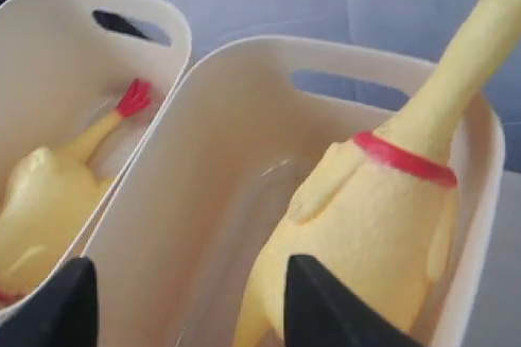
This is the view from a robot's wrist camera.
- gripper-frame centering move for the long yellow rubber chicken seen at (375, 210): Right 9.2 cm, down 4.3 cm.
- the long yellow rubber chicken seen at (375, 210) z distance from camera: 25.5 cm.
